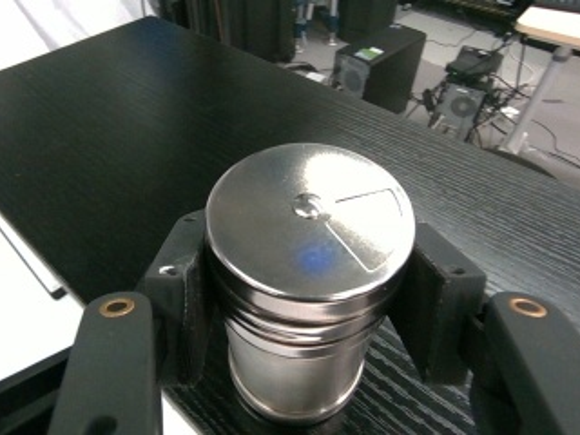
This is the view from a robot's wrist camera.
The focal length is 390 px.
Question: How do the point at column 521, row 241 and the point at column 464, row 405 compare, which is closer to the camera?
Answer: point at column 464, row 405

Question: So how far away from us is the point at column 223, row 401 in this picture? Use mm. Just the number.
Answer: 127

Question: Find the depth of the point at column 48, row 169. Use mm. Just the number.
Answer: 199

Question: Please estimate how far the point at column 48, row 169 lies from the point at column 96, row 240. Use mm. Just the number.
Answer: 63

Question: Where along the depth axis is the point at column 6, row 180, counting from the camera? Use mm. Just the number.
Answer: 192

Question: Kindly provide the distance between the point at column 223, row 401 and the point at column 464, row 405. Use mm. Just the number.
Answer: 78

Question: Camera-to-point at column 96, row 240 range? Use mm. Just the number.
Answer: 168

